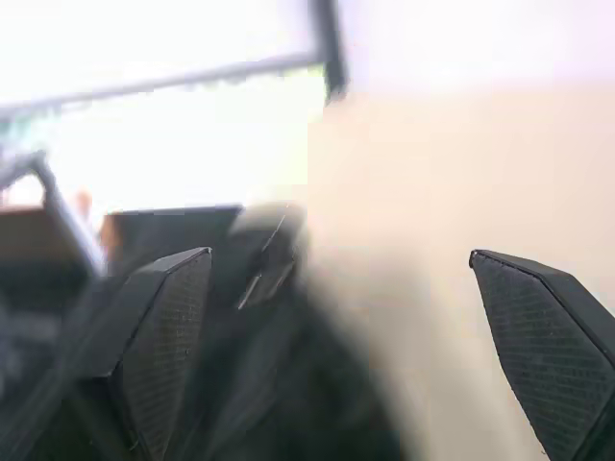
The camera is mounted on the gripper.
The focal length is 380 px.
the point at <174, 286> distance to camera ... 7.7 cm.
greater camera distance (the point at <93, 78>, the point at <358, 58>) ... The point at <93, 78>.
real distance the point at <93, 78> to the point at <174, 286> ... 105.3 cm.
the point at <223, 62> camera distance ... 79.9 cm.
the point at <118, 54> camera range ... 85.4 cm.
the point at <161, 345> distance to camera ... 6.9 cm.
